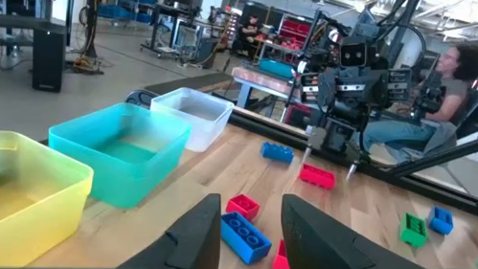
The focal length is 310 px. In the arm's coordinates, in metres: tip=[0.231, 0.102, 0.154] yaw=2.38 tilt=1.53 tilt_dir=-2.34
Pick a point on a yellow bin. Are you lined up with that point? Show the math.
Yellow bin: at (6, 188)
Going straight down, the gripper lands: below the picture
Offset right in the picture ≈ -0.219 m
Offset up in the picture ≈ 0.200 m
Picture right, in the arm's axes = (cos(yaw), sin(yaw)) = (cos(2.38), sin(2.38)) = (-0.724, 0.690)
Picture up, in the arm's axes = (-sin(yaw), cos(yaw)) = (-0.690, -0.724)
Move = offset right · picture right + offset up · picture up = -0.219 · (-0.724, 0.690) + 0.200 · (-0.690, -0.724) = (0.021, -0.296) m
Target = tip + move = (0.231, 0.102) + (0.021, -0.296) = (0.252, -0.194) m
Distance to move = √(0.021² + (-0.296)²) = 0.297 m
Lined up (within 0.02 m)? 0.297 ≥ 0.02, so no
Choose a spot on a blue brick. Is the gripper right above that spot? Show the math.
Blue brick: at (243, 238)
Going straight down, the gripper lands: below the picture
Offset right in the picture ≈ 0.045 m
Offset up in the picture ≈ 0.185 m
Picture right, in the arm's axes = (cos(yaw), sin(yaw)) = (cos(2.38), sin(2.38)) = (-0.724, 0.690)
Picture up, in the arm's axes = (-sin(yaw), cos(yaw)) = (-0.690, -0.724)
Move = offset right · picture right + offset up · picture up = 0.045 · (-0.724, 0.690) + 0.185 · (-0.690, -0.724) = (-0.160, -0.103) m
Target = tip + move = (0.231, 0.102) + (-0.160, -0.103) = (0.071, -0.001) m
Distance to move = √((-0.160)² + (-0.103)²) = 0.190 m
Lined up (within 0.02 m)? 0.190 ≥ 0.02, so no
